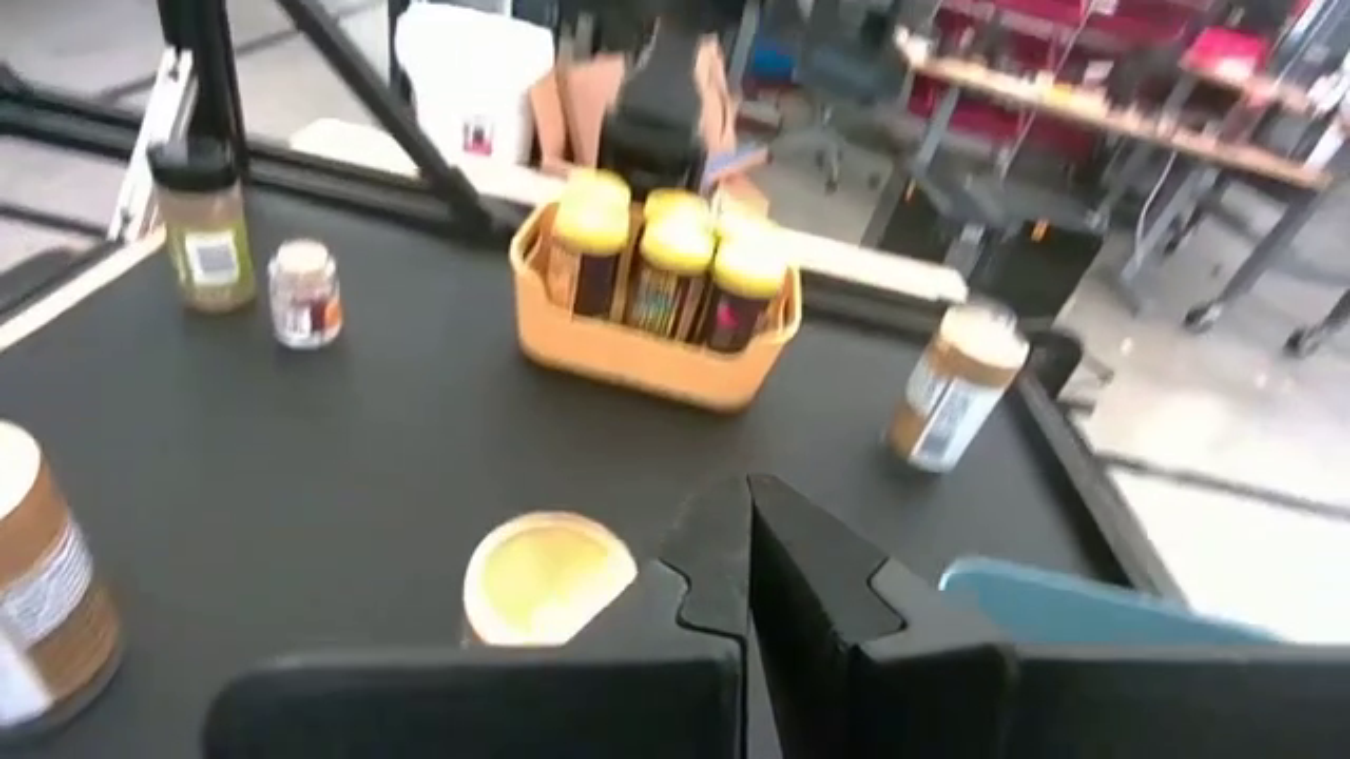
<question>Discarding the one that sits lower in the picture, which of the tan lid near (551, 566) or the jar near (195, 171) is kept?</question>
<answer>the jar</answer>
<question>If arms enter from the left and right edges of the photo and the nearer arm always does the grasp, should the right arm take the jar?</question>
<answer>no</answer>
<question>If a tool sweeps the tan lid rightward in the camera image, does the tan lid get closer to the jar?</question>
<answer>no</answer>
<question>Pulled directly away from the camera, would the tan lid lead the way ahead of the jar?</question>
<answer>no</answer>
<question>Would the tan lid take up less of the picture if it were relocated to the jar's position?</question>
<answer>yes</answer>
